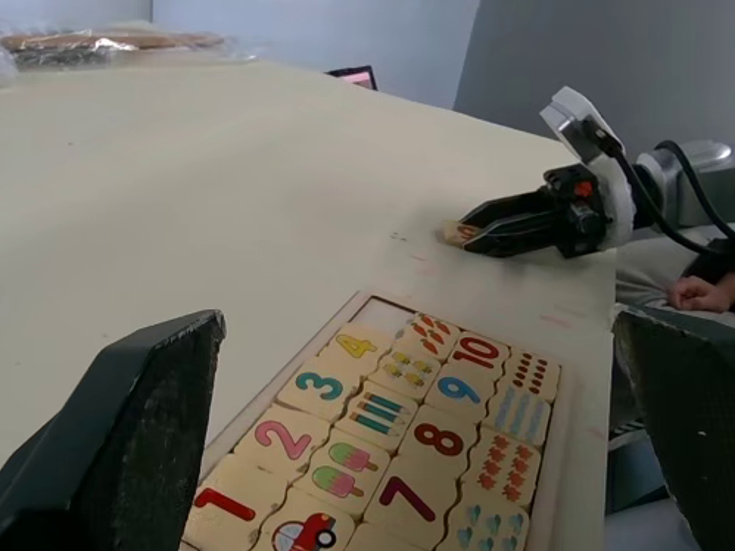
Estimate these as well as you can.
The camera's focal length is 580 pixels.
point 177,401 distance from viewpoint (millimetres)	80
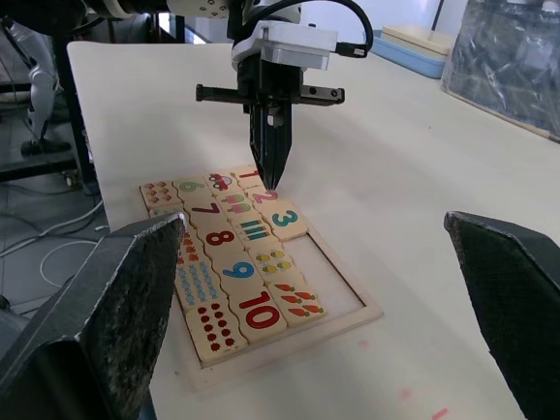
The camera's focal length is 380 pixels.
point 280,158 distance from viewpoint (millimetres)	310
